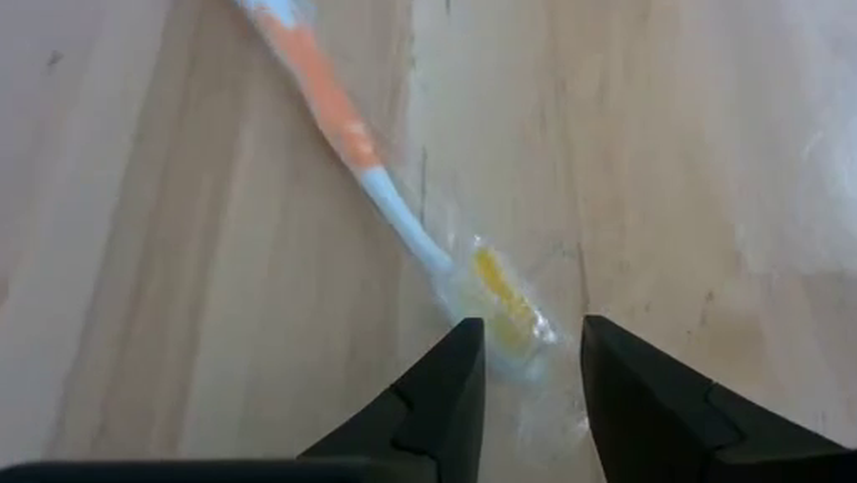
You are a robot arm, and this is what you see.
Please estimate how far the toothbrush @ (478,289) lies ahead of the gripper tips along its pointing axis. Measure in mm. 25 mm
Quick one: is the toothbrush @ (478,289) leftward of the tool tip? Write 1 for yes and 0 for no. 1
